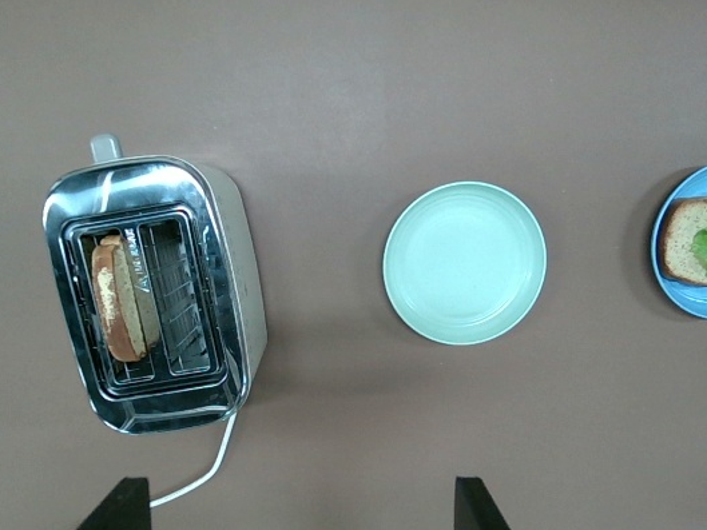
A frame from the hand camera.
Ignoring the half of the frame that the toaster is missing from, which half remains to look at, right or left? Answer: Left.
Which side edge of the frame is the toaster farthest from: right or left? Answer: Right.
